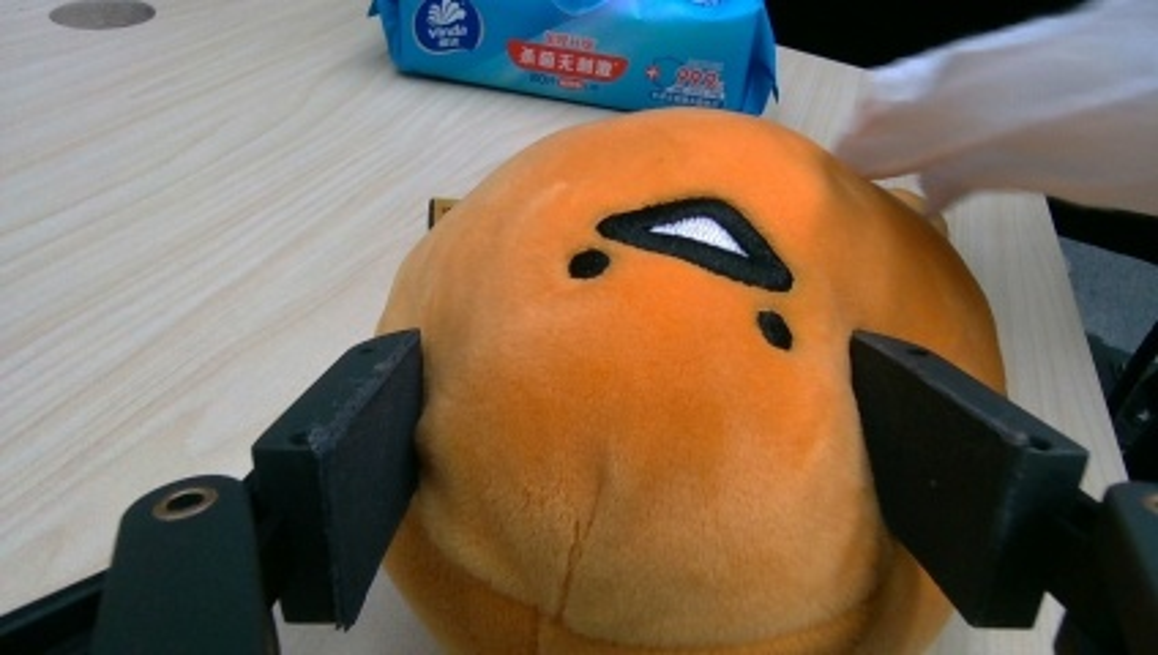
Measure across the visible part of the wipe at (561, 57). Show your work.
Actual size ≈ 19.8 cm
Opposite edges: (391, 57), (774, 57)
Size in the image = 774 - 391 = 383 px
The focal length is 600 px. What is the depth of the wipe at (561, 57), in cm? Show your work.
Distance from the camera = focal length * actual size / size in the image = 600 * 19.8 / 383 = 31.0 cm
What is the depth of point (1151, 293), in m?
1.405
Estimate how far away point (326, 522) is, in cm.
6.3
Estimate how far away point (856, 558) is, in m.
0.075
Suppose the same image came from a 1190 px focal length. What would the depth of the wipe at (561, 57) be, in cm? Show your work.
Distance from the camera = focal length * actual size / size in the image = 1190 * 19.8 / 383 = 61.5 cm
